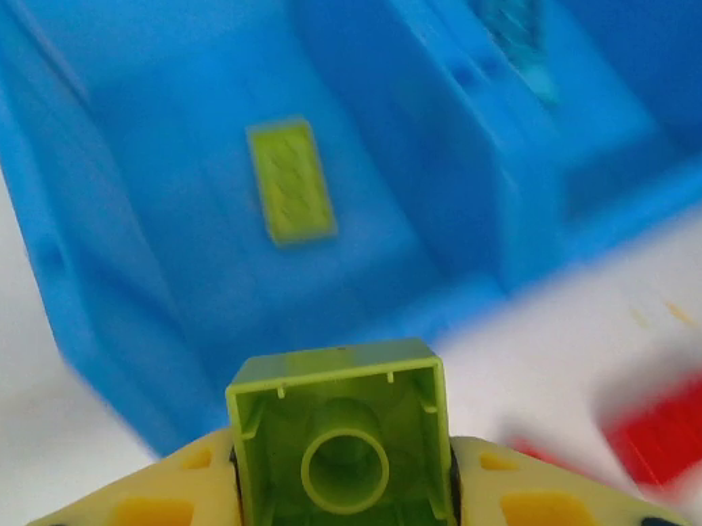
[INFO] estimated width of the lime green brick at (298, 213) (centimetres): 3.2
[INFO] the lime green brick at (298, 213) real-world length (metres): 0.063
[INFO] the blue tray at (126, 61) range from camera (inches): 11.6
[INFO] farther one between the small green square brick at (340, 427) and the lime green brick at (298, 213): lime green brick
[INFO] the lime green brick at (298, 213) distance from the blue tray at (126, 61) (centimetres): 13.6
